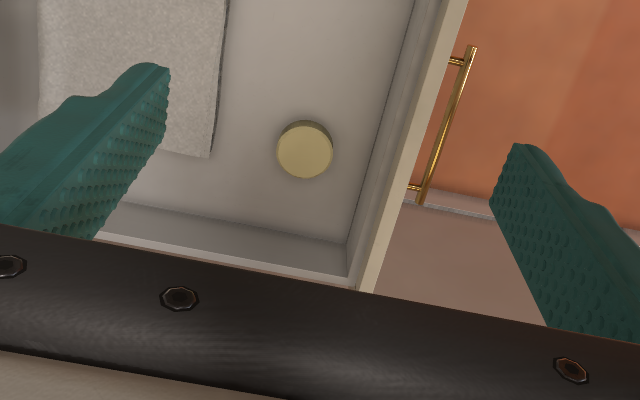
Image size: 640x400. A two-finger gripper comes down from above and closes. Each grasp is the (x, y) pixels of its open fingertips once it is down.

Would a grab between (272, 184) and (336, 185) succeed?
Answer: No

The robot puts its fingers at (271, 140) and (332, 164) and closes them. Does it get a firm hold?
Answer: Yes

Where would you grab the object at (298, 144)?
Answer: [[269, 141], [340, 150]]

